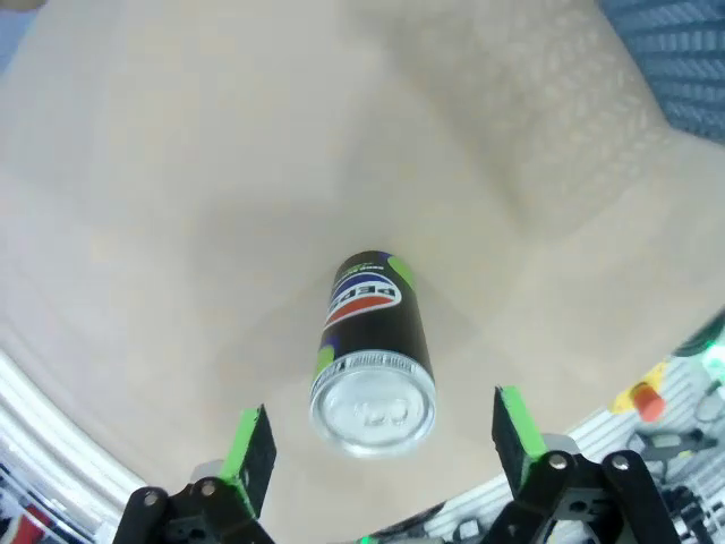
How far is the surface at column 186, row 338 from the surface at column 160, row 257, in centimetres? Number only.
Answer:
7.1
How far is the surface at column 136, row 457 from the surface at column 239, row 345, in centimetres? Number only.
Answer:
22.0
How far is the surface at column 496, row 28 from the surface at column 352, row 184, in centimetres? Number only.
Answer:
14.3
please estimate depth for the surface at column 160, row 257
Give it in centimetres. Number only.
Answer:
28.5
The surface at column 496, row 28 or the surface at column 186, row 338: which one is farther away from the camera?
Answer:
surface at column 186, row 338
Tell me the distance from the viewpoint to the surface at column 352, row 184. Give it in centimetres. Number only.
Answer:
26.4
